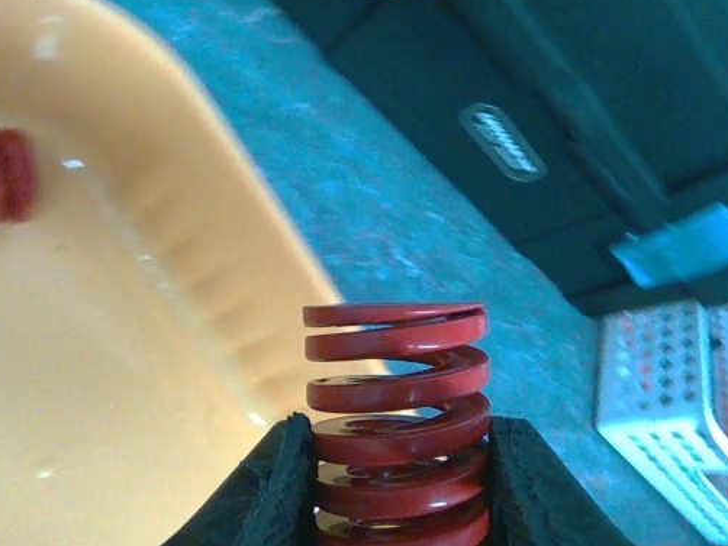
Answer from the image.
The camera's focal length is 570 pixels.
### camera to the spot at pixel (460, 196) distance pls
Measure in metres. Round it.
about 0.38 m

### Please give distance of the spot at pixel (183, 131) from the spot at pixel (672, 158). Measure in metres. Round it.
about 0.26 m

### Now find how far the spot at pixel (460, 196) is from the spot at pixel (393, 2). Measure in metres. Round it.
about 0.13 m

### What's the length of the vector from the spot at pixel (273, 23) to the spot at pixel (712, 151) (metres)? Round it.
about 0.25 m

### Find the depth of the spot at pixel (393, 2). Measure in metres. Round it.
about 0.29 m

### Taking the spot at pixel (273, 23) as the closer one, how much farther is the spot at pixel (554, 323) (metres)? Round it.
about 0.08 m

